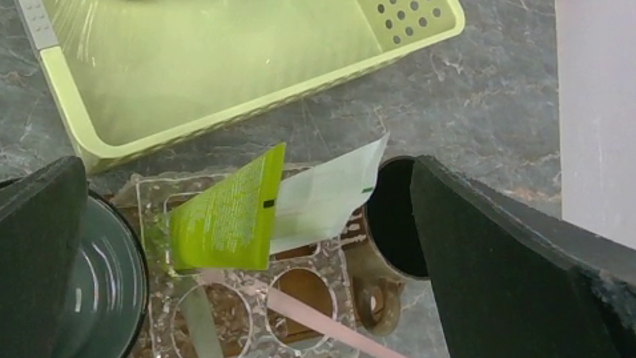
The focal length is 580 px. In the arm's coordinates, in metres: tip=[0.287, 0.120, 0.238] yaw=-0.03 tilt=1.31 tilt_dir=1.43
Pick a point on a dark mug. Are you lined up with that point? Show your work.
Dark mug: at (398, 220)
Going straight down, the gripper lands at: (143, 239)
Offset right in the image ≈ 0.155 m
Offset up in the image ≈ 0.026 m
Image right, in the arm's axes = (cos(yaw), sin(yaw)) = (cos(-0.03), sin(-0.03)) = (1.000, -0.030)
Image up, in the arm's axes = (-sin(yaw), cos(yaw)) = (0.030, 1.000)
Move = offset right * image right + offset up * image up = 0.155 * (1.000, -0.030) + 0.026 * (0.030, 1.000) = (0.156, 0.021) m
Goal = tip + move = (0.287, 0.120) + (0.156, 0.021) = (0.443, 0.141) m
Length of the move = sqrt(0.156^2 + 0.021^2) = 0.157 m
Lined up (within 0.02 m)? 0.157 >= 0.02, so no
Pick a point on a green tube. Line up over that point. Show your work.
Green tube: at (229, 213)
Going straight down, the gripper lands at: (143, 239)
Offset right in the image ≈ 0.024 m
Offset up in the image ≈ 0.005 m
Image right, in the arm's axes = (cos(yaw), sin(yaw)) = (cos(-0.03), sin(-0.03)) = (1.000, -0.030)
Image up, in the arm's axes = (-sin(yaw), cos(yaw)) = (0.030, 1.000)
Move = offset right * image right + offset up * image up = 0.024 * (1.000, -0.030) + 0.005 * (0.030, 1.000) = (0.024, 0.004) m
Goal = tip + move = (0.287, 0.120) + (0.024, 0.004) = (0.311, 0.124) m
Length of the move = sqrt(0.024^2 + 0.004^2) = 0.024 m
Lined up to begin with (within 0.02 m)? 0.024 >= 0.02, so no
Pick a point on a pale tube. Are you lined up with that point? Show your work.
Pale tube: at (331, 190)
Going straight down, the gripper lands at: (143, 239)
Offset right in the image ≈ 0.054 m
Offset up in the image ≈ 0.011 m
Image right, in the arm's axes = (cos(yaw), sin(yaw)) = (cos(-0.03), sin(-0.03)) = (1.000, -0.030)
Image up, in the arm's axes = (-sin(yaw), cos(yaw)) = (0.030, 1.000)
Move = offset right * image right + offset up * image up = 0.054 * (1.000, -0.030) + 0.011 * (0.030, 1.000) = (0.054, 0.009) m
Goal = tip + move = (0.287, 0.120) + (0.054, 0.009) = (0.341, 0.129) m
Length of the move = sqrt(0.054^2 + 0.009^2) = 0.055 m
Lined up (within 0.02 m)? 0.055 >= 0.02, so no
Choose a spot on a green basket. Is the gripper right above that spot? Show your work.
Green basket: at (225, 47)
Going straight down, the gripper lands at: (143, 239)
Offset right in the image ≈ 0.071 m
Offset up in the image ≈ 0.160 m
Image right, in the arm's axes = (cos(yaw), sin(yaw)) = (cos(-0.03), sin(-0.03)) = (1.000, -0.030)
Image up, in the arm's axes = (-sin(yaw), cos(yaw)) = (0.030, 1.000)
Move = offset right * image right + offset up * image up = 0.071 * (1.000, -0.030) + 0.160 * (0.030, 1.000) = (0.076, 0.158) m
Goal = tip + move = (0.287, 0.120) + (0.076, 0.158) = (0.363, 0.278) m
Length of the move = sqrt(0.076^2 + 0.158^2) = 0.175 m
Lined up (within 0.02 m)? 0.175 >= 0.02, so no
